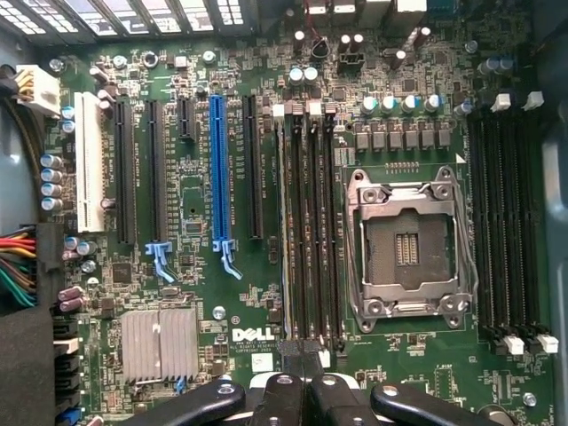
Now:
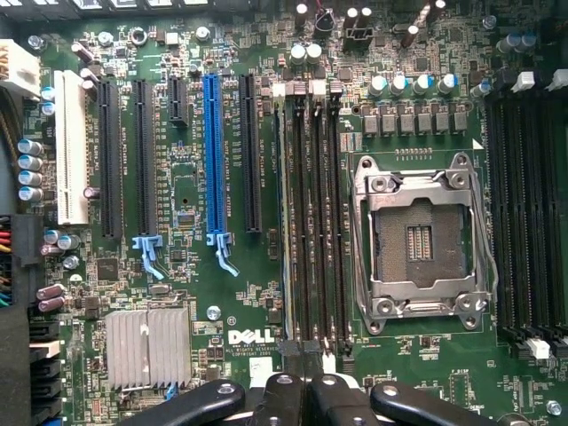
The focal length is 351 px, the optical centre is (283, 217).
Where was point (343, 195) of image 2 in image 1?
[337, 205]
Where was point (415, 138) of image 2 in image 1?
[403, 153]
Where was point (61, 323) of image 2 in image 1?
[79, 322]
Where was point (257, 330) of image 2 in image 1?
[259, 329]
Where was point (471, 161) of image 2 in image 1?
[455, 174]
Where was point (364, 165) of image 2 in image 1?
[356, 178]
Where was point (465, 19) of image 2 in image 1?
[449, 44]
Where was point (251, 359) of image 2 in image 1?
[253, 355]
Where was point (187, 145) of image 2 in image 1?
[195, 160]
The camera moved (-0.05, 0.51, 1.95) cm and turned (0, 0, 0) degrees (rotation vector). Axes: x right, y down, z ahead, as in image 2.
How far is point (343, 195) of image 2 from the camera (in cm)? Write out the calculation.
Match in image 1: (337, 205)
Lens distortion: small
Without the rotation = (337, 205) rotated by (0, 0, 0) degrees = (337, 205)
Parallax in y = 205 - 195 = 10 px
Pixels from centre = 205 - 217 = -12 px
Depth = (focal length * move down - pixels from centre * move ahead) / parallax = (351 * 0.51 - (-12) * 1.95) / 10 = (179.01 - (-23.4)) / 10 = 202.41 / 10 = 20.2 cm
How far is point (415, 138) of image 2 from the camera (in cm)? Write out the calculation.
Match in image 1: (403, 153)
Lens distortion: small
Without the rotation = (403, 153) rotated by (0, 0, 0) degrees = (403, 153)
Parallax in y = 153 - 138 = 15 px
Pixels from centre = 153 - 217 = -64 px
Depth = (focal length * move down - pixels from centre * move ahead) / parallax = (351 * 0.51 - (-64) * 1.95) / 15 = (179.01 - (-124.8)) / 15 = 303.81 / 15 = 20.3 cm
